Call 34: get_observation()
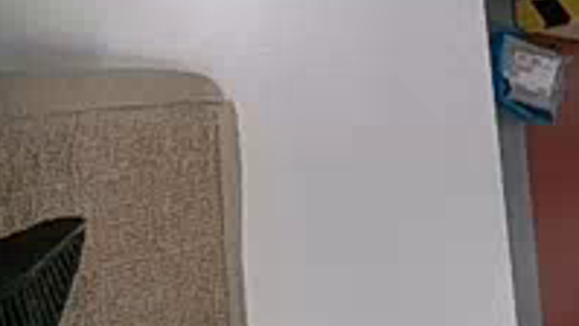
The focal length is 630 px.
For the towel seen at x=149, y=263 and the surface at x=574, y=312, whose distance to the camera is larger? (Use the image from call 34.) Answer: surface at x=574, y=312
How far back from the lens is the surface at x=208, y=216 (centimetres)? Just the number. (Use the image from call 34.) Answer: 25.8
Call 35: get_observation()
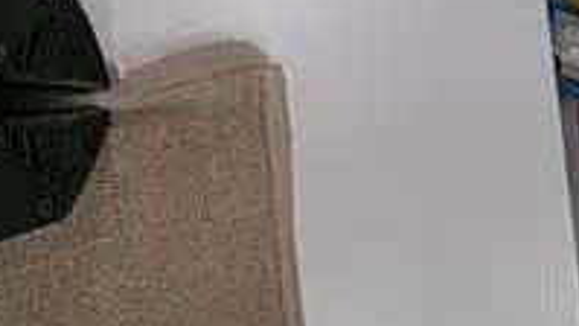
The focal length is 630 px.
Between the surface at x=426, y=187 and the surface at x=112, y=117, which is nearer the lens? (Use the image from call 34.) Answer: surface at x=112, y=117
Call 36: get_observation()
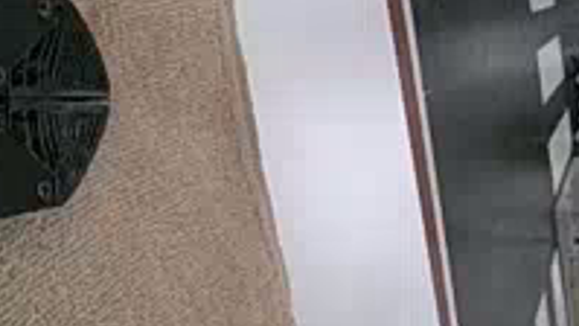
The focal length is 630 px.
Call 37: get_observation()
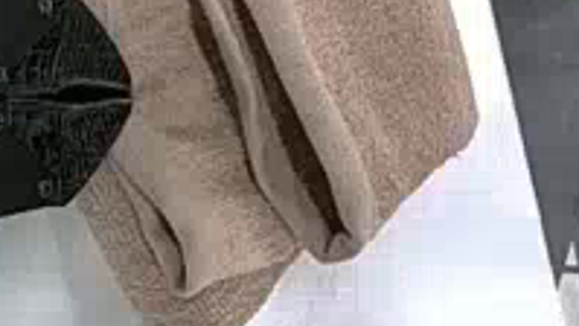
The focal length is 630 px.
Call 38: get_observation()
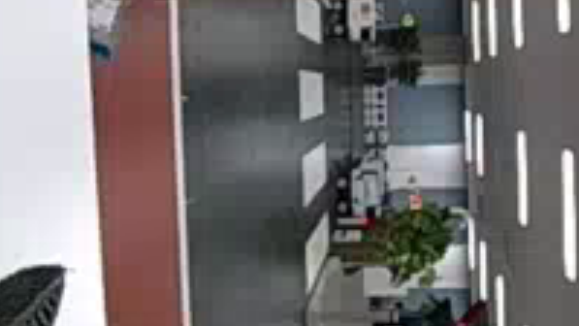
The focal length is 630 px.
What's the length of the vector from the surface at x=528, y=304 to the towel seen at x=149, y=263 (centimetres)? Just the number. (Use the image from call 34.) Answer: 196.8
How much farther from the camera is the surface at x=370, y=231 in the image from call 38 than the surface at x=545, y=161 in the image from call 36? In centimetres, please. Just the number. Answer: 347.2
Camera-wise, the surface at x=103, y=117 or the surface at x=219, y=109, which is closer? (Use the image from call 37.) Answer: surface at x=103, y=117
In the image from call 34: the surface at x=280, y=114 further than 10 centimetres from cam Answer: yes
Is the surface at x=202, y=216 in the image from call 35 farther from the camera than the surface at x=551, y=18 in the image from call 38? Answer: no
